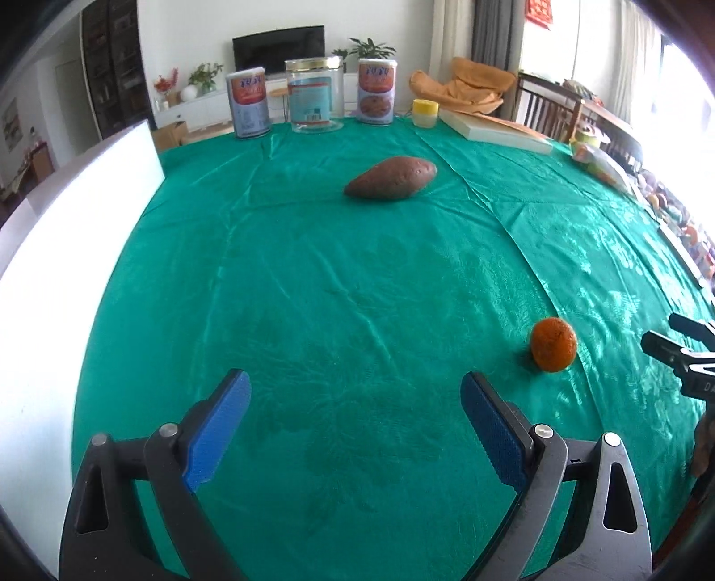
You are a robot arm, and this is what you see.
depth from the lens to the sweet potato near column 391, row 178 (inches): 8.6
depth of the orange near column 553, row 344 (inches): 4.7
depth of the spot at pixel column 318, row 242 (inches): 8.0
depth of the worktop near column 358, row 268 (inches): 7.3
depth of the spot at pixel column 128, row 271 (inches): 7.4
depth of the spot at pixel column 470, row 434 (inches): 4.6
